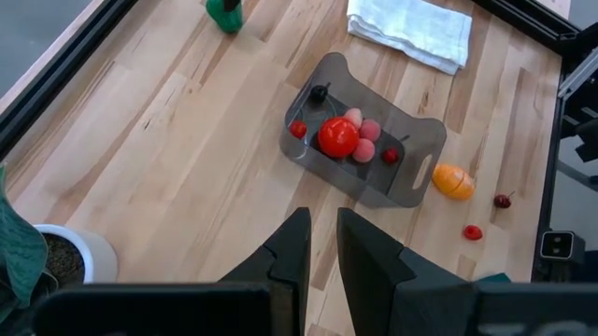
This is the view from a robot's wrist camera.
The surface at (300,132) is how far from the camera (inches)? Close to 16.6 in.
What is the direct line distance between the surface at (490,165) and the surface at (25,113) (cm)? 66.6 cm
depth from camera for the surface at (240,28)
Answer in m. Depth: 0.457 m.
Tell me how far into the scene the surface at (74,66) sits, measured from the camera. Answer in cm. Around 37.6 cm.
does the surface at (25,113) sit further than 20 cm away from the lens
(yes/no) yes
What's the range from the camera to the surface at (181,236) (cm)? Maybe 36.5 cm.
